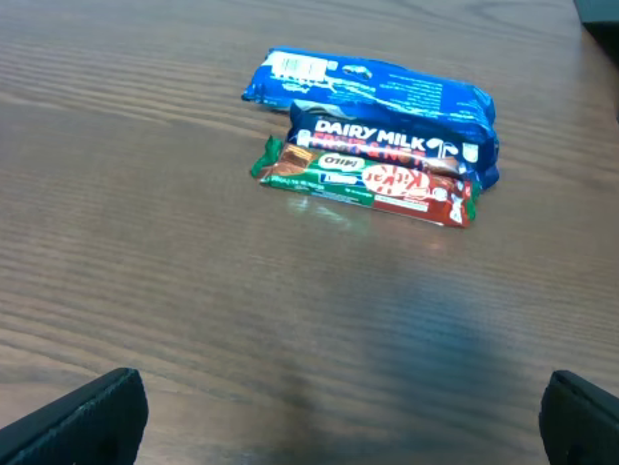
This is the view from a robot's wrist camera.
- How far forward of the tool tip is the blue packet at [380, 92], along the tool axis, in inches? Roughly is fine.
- 9 in
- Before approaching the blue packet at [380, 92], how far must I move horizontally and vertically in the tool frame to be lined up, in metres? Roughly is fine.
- 0.03 m to the right, 0.03 m up
